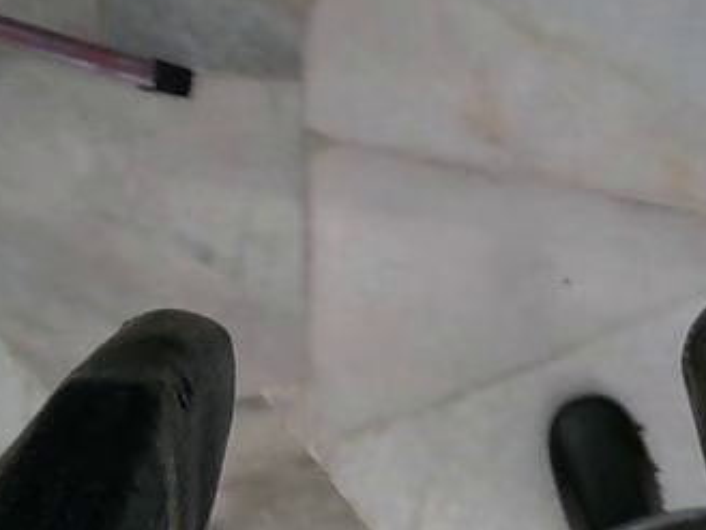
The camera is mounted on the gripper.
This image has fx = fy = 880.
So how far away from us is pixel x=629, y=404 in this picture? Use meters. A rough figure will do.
It's roughly 0.62 meters from the lens.
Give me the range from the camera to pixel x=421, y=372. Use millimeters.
Around 652 millimeters.
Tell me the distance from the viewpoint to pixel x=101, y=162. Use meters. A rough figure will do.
0.70 meters from the camera.
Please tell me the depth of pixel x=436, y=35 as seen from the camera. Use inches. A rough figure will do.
Looks like 26 inches.
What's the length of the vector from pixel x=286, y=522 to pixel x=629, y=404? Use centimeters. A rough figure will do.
Roughly 28 centimeters in a straight line.
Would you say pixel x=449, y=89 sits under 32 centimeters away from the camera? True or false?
False.
